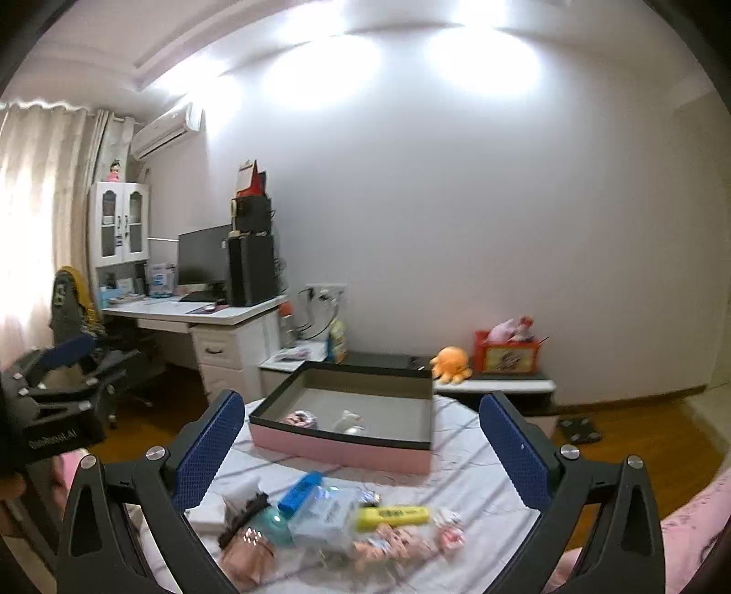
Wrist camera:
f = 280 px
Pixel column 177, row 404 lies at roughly 64.5 in from the camera.
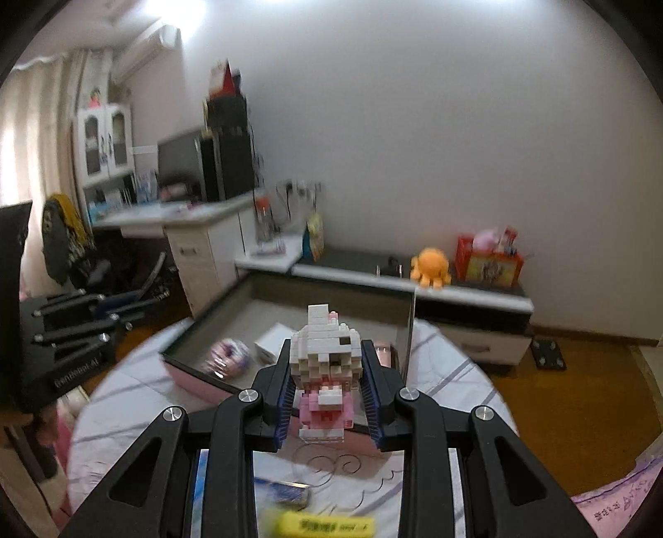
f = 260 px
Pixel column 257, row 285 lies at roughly 17.2 in from the camera.
